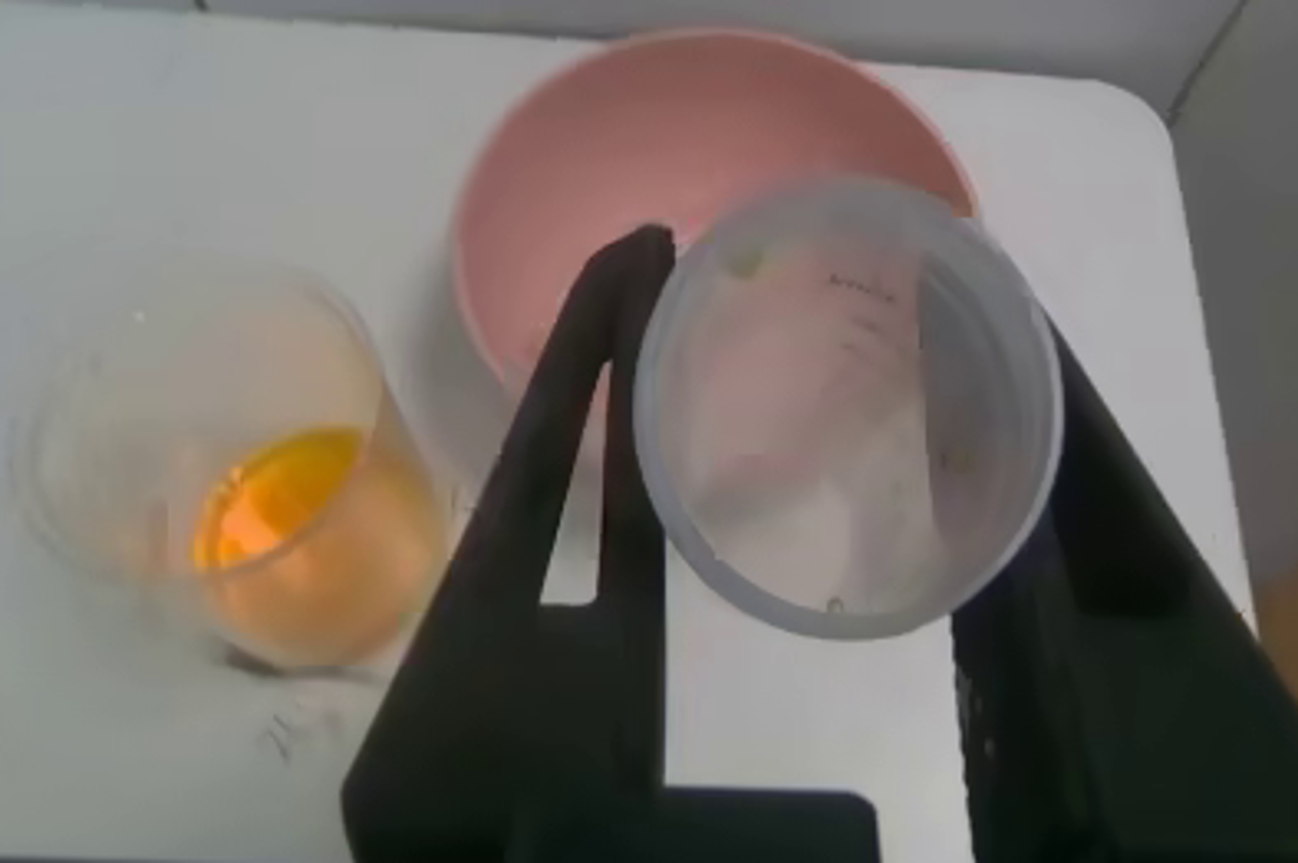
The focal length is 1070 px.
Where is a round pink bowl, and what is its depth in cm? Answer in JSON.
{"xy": [696, 116], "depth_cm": 35.3}
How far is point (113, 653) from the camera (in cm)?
30.8
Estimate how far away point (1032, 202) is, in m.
0.399
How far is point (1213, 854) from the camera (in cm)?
6.2
